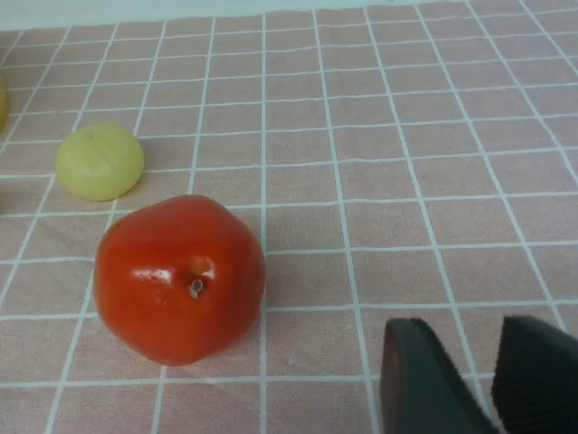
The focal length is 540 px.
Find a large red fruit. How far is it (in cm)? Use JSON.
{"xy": [180, 260], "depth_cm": 22.0}
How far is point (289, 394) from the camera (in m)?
0.255
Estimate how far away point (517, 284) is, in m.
0.289
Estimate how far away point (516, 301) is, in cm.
28.2
